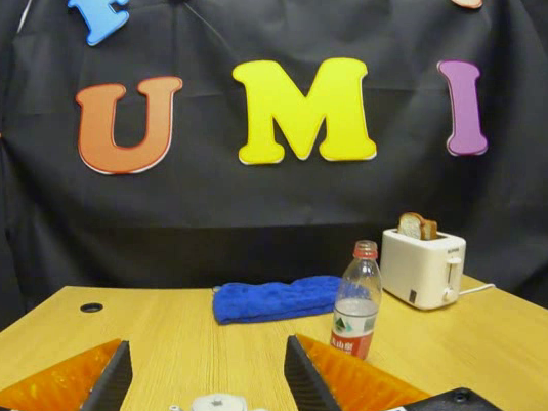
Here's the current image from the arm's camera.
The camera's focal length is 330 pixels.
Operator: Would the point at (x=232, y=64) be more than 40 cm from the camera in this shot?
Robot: yes
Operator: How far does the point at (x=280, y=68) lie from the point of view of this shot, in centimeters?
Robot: 77.9 cm
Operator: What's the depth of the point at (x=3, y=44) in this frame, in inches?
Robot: 26.5 in
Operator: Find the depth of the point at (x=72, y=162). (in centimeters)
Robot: 75.4 cm
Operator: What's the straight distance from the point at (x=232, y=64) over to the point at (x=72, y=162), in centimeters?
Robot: 52.7 cm
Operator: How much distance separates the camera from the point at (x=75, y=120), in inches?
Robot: 30.3 in
